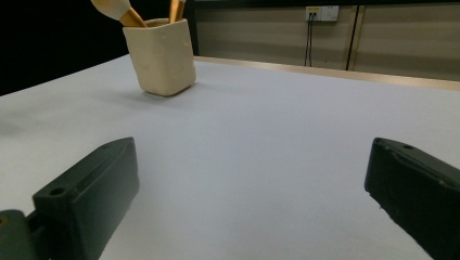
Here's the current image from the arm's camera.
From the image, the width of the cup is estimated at 9.9 cm.
